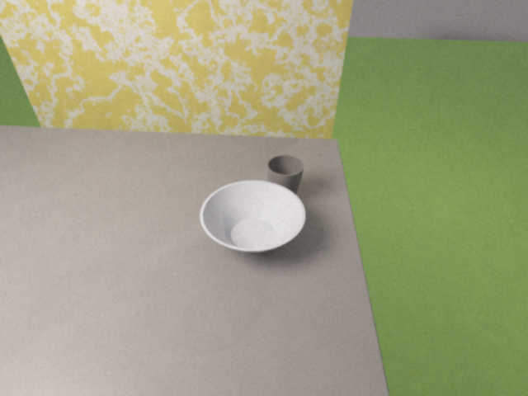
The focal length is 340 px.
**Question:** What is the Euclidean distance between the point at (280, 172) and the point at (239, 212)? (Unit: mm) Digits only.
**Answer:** 125

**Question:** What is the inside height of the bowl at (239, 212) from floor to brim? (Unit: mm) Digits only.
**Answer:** 52

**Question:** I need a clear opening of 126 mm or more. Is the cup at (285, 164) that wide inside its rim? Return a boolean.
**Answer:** false

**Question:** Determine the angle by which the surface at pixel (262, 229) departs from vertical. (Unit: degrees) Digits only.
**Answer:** 90

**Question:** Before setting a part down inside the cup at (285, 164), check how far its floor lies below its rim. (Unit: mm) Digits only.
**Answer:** 71

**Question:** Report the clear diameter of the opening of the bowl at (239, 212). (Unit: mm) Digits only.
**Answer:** 163

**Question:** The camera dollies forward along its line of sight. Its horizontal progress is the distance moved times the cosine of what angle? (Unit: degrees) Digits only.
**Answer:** 39

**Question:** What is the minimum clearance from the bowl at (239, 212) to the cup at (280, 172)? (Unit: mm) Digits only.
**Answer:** 6

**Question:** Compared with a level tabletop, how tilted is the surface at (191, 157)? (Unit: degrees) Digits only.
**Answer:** 0

